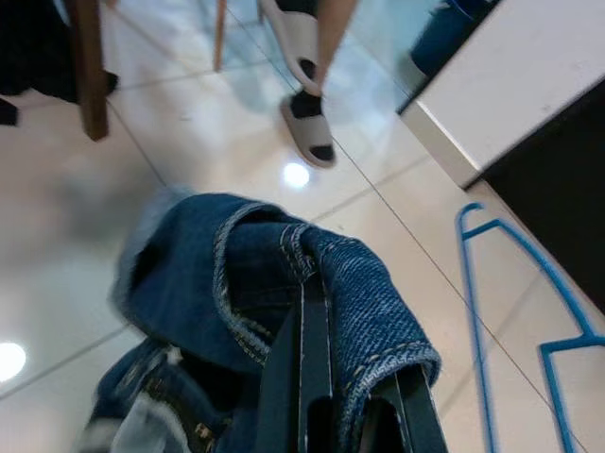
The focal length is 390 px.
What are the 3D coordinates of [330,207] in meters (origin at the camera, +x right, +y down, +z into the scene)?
(0.065, -0.049, 1.022)

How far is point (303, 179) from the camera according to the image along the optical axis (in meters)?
1.030

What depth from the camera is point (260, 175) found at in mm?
981

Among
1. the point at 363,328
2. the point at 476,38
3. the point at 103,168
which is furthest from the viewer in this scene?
the point at 476,38

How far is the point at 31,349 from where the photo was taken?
61.9 cm

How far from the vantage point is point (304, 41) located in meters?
0.757

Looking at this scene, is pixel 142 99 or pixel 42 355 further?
pixel 142 99

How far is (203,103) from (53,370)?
698mm

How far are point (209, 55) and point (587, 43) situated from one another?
0.973 metres

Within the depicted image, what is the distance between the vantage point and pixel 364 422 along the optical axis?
6.6 centimetres

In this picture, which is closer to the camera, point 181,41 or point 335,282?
point 335,282

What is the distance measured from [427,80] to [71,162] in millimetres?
1019

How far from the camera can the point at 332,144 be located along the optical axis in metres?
1.081

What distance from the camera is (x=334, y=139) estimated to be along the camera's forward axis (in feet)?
3.760

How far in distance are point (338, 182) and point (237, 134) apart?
11.91 inches

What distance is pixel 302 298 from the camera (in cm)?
9.8

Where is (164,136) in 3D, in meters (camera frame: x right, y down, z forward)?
(-0.338, -0.214, 0.923)

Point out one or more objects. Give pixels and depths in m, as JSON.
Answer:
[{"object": "cloth", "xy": [285, 284], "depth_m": 0.127}]
